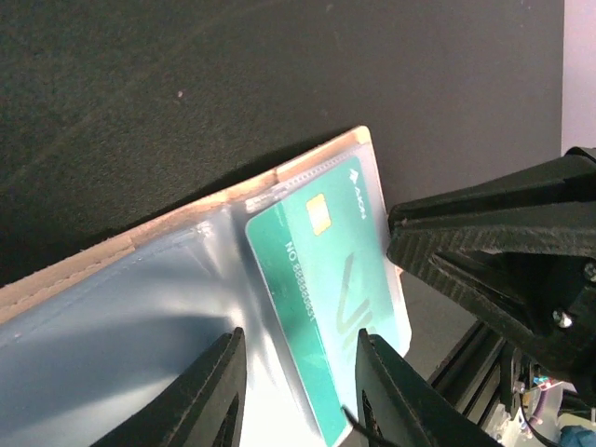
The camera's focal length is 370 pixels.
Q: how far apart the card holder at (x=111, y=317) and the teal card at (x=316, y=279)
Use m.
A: 0.059 m
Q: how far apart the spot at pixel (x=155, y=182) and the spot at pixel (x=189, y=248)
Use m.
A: 0.017 m
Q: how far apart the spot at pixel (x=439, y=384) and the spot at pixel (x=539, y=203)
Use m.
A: 0.152 m
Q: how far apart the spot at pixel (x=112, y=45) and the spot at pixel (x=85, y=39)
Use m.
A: 0.005 m
